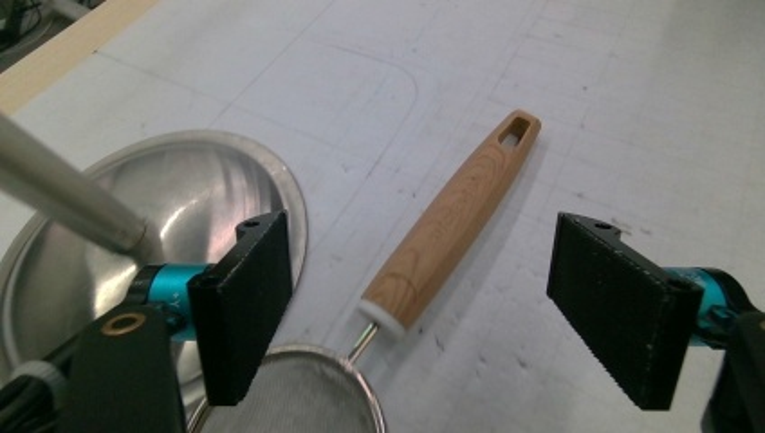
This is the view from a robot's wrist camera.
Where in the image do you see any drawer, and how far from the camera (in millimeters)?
I can't see the drawer here.
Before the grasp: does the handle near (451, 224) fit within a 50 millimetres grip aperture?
yes
